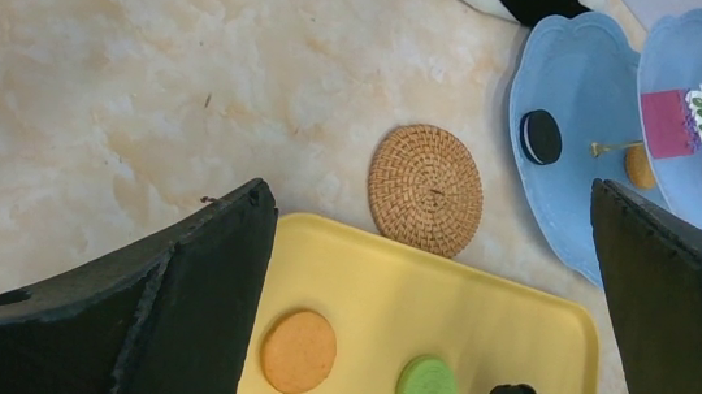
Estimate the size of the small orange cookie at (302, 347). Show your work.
Actual size ≈ 4.3 cm
Edges: (269, 382), (328, 322)
Apparent size = √((328 − 269)² + (382 − 322)²) = 84 px
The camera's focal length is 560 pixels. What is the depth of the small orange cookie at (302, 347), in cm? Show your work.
Depth = focal length × actual size / apparent size = 560 × 4.3 / 84 = 28.7 cm
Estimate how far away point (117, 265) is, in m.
0.09
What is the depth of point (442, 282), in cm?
38.4
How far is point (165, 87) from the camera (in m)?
0.31
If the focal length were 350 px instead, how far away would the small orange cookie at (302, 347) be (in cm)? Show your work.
Depth = focal length × actual size / apparent size = 350 × 4.3 / 84 = 17.9 cm
